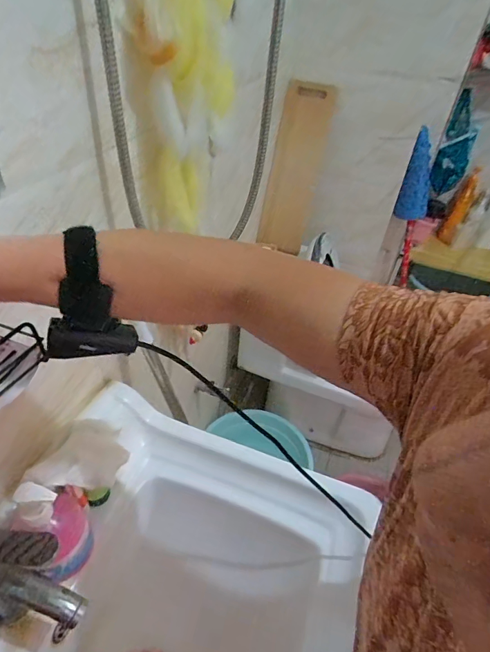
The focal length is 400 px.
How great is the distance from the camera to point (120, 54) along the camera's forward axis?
0.497 m

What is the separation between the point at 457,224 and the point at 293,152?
0.735m

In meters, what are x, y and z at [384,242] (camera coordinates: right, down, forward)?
(0.521, -0.311, 1.486)

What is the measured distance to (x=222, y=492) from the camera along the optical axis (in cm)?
60.9

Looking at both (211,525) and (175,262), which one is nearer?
(175,262)

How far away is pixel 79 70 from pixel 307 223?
3.643 feet

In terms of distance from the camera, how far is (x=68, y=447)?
1.568ft

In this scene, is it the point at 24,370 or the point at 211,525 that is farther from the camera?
the point at 211,525

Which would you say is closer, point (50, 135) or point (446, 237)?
point (50, 135)

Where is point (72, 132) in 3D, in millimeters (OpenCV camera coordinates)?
(-193, -216, 445)

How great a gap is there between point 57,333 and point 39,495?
0.222 metres

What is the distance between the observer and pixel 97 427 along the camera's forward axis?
21.39 inches

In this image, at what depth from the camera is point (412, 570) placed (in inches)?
10.14

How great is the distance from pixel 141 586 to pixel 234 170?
3.189 feet

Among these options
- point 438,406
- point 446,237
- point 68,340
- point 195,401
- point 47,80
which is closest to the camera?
point 438,406

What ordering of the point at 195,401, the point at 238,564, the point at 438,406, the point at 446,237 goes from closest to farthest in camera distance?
the point at 438,406
the point at 238,564
the point at 195,401
the point at 446,237

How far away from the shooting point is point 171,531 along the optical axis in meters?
0.607

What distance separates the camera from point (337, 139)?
4.076 feet

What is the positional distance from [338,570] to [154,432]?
0.331 meters

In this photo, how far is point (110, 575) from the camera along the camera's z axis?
572mm

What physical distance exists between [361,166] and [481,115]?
400mm

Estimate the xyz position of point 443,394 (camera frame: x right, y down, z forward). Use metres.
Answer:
(0.117, 0.040, 0.234)

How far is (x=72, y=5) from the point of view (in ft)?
1.286
